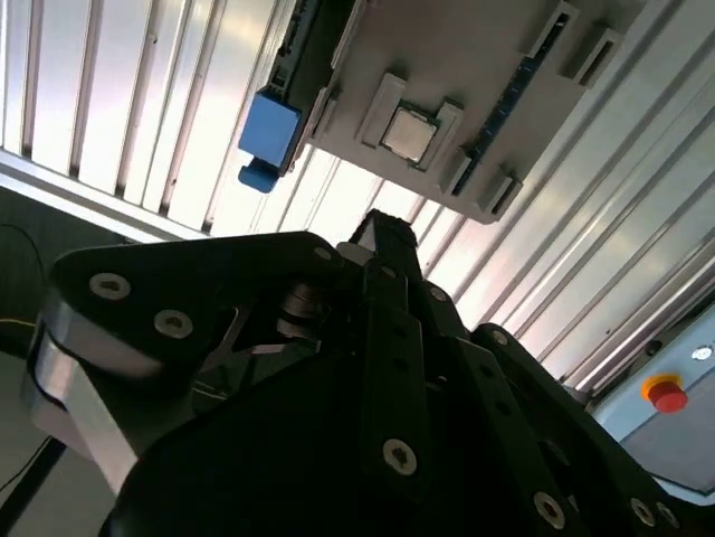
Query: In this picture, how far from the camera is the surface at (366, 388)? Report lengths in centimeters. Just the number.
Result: 7.7
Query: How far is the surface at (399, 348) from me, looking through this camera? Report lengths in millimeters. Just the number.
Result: 91
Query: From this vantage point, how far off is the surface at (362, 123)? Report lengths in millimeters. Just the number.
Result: 329
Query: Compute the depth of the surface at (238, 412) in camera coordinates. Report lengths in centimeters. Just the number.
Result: 7.0
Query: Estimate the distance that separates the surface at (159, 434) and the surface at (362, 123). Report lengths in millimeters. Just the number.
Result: 295
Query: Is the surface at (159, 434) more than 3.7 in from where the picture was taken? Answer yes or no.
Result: no
